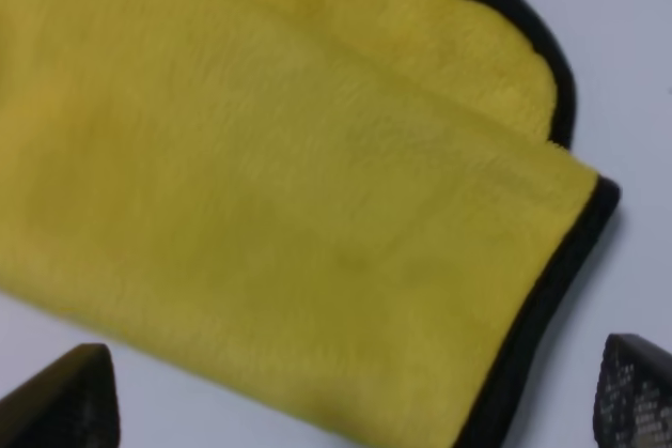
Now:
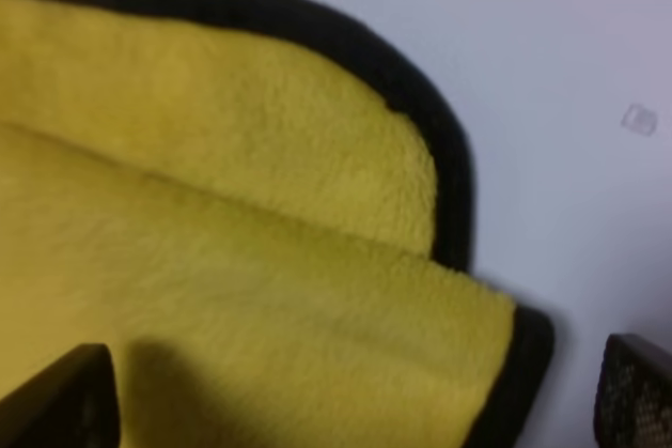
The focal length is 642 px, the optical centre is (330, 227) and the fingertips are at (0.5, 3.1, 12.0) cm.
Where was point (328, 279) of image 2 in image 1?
[487, 137]
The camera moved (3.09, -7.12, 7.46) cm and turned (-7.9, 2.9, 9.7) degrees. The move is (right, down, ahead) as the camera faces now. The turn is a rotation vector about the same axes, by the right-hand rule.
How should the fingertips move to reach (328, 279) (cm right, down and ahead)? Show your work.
Match in image 1: (487, 137)
Lens distortion: small
Without the rotation = (487, 137) rotated by (7.9, -2.9, -9.7) degrees = (432, 23)
Shift in y = 23 - 279 = -256 px
Pixels from centre = 23 - 227 = -204 px
Depth = (focal length * move down - pixels from centre * move ahead) / shift = (642 * (-7.12) - (-204) * 7.46) / (-256) = (-4571.04 - (-1521.84)) / (-256) = -3049.2 / (-256) = 11.9 cm
Right of the camera = (x - centre x) * depth / focal length = (328 - 330) * 11.9 / 642 = 0.0 cm
Down from the camera = (y - centre y) * depth / focal length = (279 - 227) * 11.9 / 642 = 1.0 cm
From the fingertips = (right, down, depth) - fingertips = (0.0, 1.0, 11.9) - (0.5, 3.1, 12.0) = (-0.5, -2.1, -0.1) cm
Between the fingers? no
